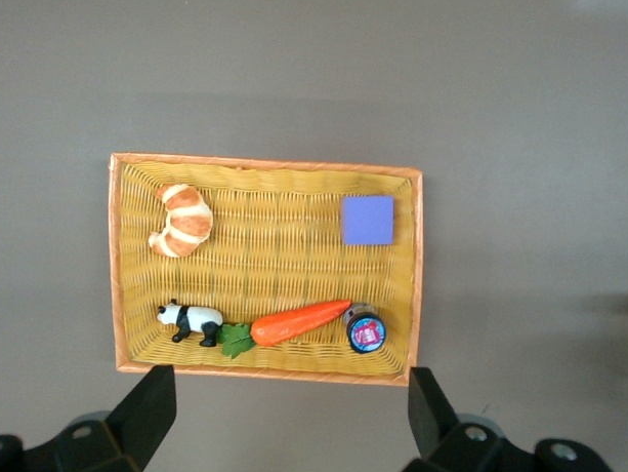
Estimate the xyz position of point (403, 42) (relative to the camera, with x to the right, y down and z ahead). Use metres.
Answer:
(0.123, -0.268, 0.549)

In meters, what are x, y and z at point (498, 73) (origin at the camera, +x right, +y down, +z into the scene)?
(0.258, -0.227, 0.553)

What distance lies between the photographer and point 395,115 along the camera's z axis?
55.7 centimetres

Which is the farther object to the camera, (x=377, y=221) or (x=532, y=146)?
(x=532, y=146)

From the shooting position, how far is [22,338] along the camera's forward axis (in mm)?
580

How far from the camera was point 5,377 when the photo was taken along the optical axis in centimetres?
58.4

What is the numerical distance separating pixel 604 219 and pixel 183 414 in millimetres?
684

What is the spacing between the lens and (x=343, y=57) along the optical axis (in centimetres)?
55.1

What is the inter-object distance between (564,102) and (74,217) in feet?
2.351

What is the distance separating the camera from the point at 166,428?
14.4 centimetres

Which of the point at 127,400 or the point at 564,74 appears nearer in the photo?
the point at 127,400

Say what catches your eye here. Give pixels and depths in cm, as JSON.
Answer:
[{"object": "tray", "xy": [118, 257], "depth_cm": 51.0}]

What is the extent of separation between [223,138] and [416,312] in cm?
35.3

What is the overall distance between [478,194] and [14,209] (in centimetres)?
66.3

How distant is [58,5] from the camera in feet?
1.782

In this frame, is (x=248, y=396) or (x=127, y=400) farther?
(x=248, y=396)

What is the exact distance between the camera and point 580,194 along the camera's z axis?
0.566 meters

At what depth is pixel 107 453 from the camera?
98mm
